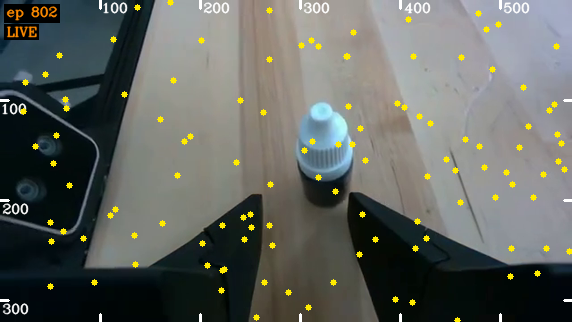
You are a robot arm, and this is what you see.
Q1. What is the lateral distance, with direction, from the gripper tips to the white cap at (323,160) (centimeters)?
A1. 0.1 centimetres right.

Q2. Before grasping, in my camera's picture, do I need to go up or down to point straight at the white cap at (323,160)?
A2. Up.

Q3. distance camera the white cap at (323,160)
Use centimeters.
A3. 8.3 centimetres.

